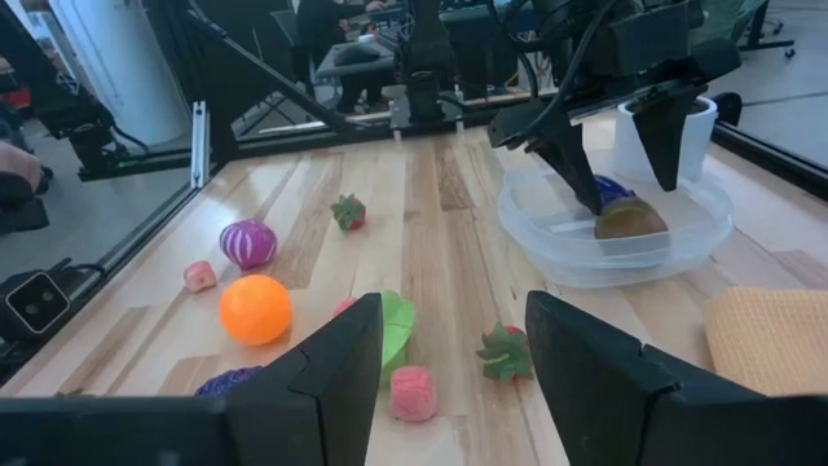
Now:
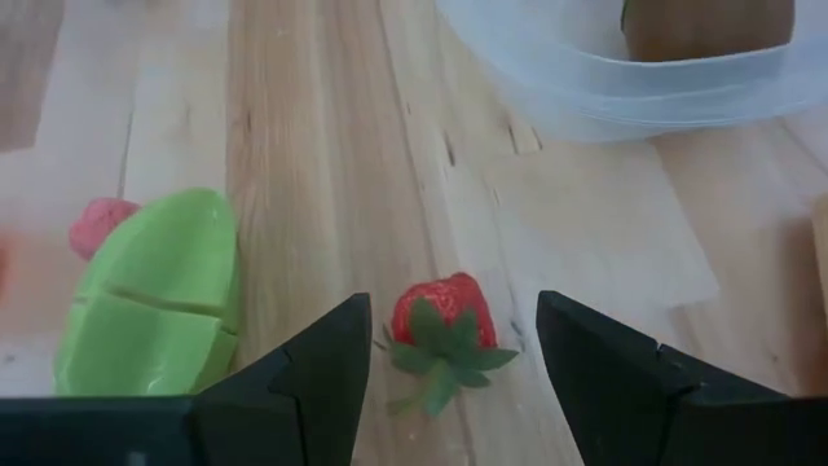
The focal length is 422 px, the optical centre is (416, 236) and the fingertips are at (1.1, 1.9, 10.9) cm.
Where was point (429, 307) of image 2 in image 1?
[503, 328]
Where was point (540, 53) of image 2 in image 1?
[553, 240]
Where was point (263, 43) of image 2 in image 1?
[419, 251]
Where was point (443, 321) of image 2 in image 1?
[509, 333]
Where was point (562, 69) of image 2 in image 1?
[564, 246]
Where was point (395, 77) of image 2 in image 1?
[485, 265]
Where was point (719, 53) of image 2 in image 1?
[638, 234]
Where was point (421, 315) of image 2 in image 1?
[496, 335]
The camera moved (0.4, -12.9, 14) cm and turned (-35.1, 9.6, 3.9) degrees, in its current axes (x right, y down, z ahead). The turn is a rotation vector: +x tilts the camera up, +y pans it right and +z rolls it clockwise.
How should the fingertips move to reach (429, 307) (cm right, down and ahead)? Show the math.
Same point in image 1: (503, 328)
Lens distortion: small
With the camera's turn undone = (503, 328) rotated by (35.1, -9.6, -3.9) degrees = (429, 55)
Shift in y = 55 - 307 = -252 px
Pixels from centre = 55 - 236 = -181 px
Depth = (focal length * move down - pixels from centre * move ahead) / shift = (422 * (-12.9) - (-181) * 14) / (-252) = (-5443.8 - (-2534)) / (-252) = -2909.8 / (-252) = 11.5 cm
Right of the camera = (x - centre x) * depth / focal length = (429 - 416) * 11.5 / 422 = 0.4 cm
Down from the camera = (y - centre y) * depth / focal length = (307 - 236) * 11.5 / 422 = 1.9 cm
Offset = (right, down, depth) - fingertips = (0.4, 1.9, 11.5) - (1.1, 1.9, 10.9) = (-0.7, 0.0, 0.6) cm
Between the fingers? maybe
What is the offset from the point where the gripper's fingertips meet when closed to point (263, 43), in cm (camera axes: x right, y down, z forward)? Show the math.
Same point in image 1: (419, 251)
Lens distortion: small
With the camera's turn undone = (419, 251) rotated by (35.1, -9.6, -3.9) degrees = (330, -39)
Shift in y = -39 - 43 = -82 px
Pixels from centre = -39 - 236 = -275 px
Depth = (focal length * move down - pixels from centre * move ahead) / shift = (422 * (-12.9) - (-275) * 14) / (-82) = (-5443.8 - (-3850)) / (-82) = -1593.8 / (-82) = 19.4 cm
Right of the camera = (x - centre x) * depth / focal length = (263 - 416) * 19.4 / 422 = -7.0 cm
Down from the camera = (y - centre y) * depth / focal length = (43 - 236) * 19.4 / 422 = -8.9 cm
Offset = (right, down, depth) - fingertips = (-7.0, -8.9, 19.4) - (1.1, 1.9, 10.9) = (-8.1, -10.8, 8.5) cm
Between the fingers? no
